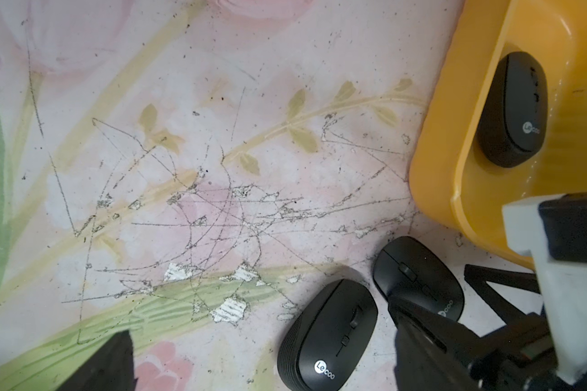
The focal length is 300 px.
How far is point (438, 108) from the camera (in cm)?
25.6
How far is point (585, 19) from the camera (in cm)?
28.5
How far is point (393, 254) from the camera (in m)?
0.262
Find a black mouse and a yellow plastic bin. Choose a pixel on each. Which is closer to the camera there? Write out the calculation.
Black mouse: at (328, 337), depth ≈ 23.7 cm
Yellow plastic bin: at (569, 1), depth ≈ 28.3 cm
Comparison: 23.7 < 28.3
Answer: black mouse
